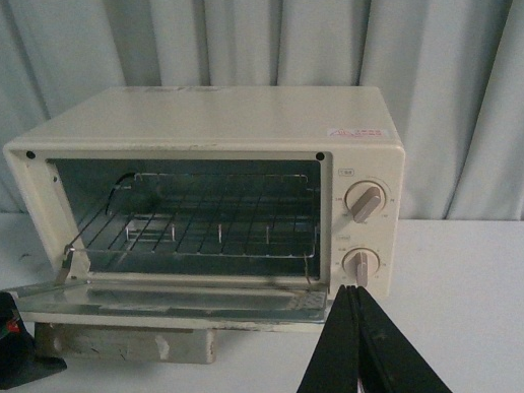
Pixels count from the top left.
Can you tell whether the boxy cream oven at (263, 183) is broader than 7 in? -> Yes
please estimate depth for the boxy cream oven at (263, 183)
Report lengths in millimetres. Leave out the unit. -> 573
